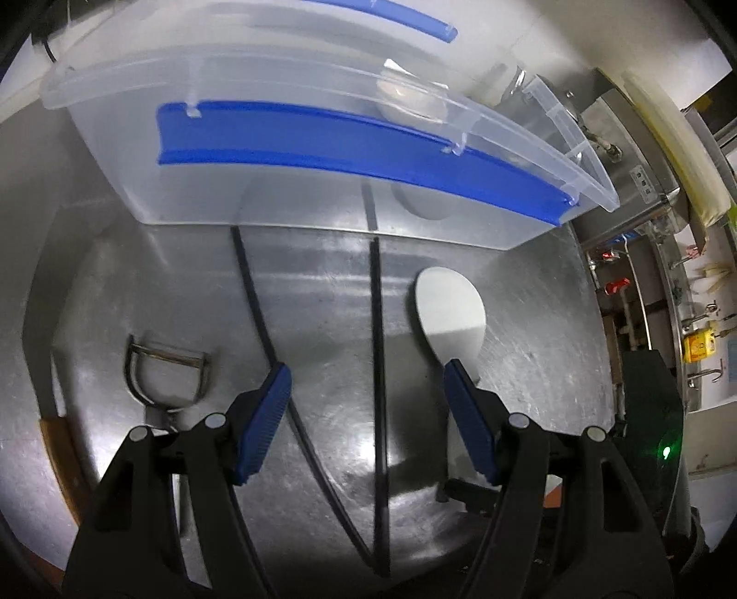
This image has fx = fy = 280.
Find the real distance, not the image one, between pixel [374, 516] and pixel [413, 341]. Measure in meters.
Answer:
Just about 0.141 m.
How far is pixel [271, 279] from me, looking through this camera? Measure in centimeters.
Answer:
Roughly 19.4 cm.
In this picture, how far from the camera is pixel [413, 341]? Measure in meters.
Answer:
It's 0.219 m away.
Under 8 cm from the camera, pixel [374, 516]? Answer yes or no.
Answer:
No.
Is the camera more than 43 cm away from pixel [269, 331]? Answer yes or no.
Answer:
No.
